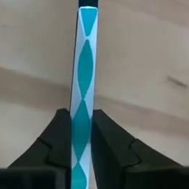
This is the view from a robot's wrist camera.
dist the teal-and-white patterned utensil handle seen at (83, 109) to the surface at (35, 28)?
1.7 in
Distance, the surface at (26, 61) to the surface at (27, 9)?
1.0 in
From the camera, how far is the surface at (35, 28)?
4.0 in
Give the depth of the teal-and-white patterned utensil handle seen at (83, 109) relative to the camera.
3.8 in
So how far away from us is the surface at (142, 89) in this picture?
5.1 in
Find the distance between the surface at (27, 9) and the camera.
3.8 in
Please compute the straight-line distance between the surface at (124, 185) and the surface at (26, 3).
3.1 in
